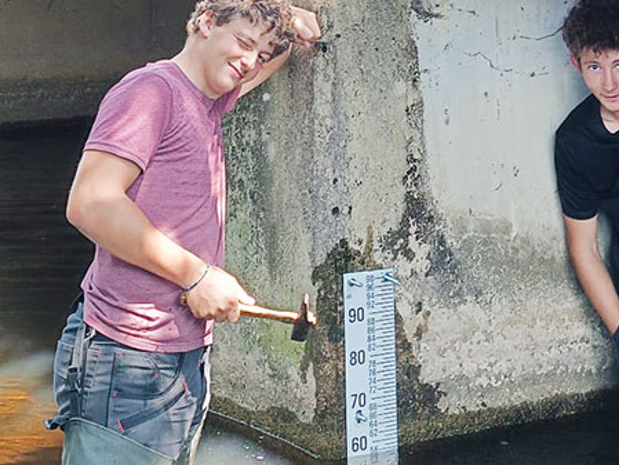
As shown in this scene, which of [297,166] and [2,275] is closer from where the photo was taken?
[297,166]

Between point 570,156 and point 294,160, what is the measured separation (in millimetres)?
950

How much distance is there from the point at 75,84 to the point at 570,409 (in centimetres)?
995

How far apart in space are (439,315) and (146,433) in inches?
62.8

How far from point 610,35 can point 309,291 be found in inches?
49.2

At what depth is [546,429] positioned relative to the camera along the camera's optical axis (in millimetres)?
5091

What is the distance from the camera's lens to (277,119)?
4.71 meters

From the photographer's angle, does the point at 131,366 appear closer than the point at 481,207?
Yes

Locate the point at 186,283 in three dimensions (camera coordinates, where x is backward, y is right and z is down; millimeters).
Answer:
(-3394, -282, 117)

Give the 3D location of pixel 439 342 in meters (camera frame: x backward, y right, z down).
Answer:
(-4.84, 0.43, 0.37)

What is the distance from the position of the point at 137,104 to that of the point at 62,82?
11.2 meters

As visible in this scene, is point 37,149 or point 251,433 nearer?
point 251,433

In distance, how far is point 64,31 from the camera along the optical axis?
46.5 ft

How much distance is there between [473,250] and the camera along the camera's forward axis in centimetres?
488

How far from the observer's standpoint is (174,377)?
3.51 metres

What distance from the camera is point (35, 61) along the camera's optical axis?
1418 centimetres

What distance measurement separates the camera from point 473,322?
4899 millimetres

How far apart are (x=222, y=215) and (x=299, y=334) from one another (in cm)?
35

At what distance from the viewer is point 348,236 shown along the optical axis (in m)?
4.62

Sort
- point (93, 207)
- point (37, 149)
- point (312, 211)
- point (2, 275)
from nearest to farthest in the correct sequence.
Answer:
point (93, 207) → point (312, 211) → point (2, 275) → point (37, 149)

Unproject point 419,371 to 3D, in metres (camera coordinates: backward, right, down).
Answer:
(-4.82, 0.36, 0.46)

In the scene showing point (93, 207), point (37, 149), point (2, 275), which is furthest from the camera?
point (37, 149)

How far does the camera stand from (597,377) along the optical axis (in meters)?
5.24
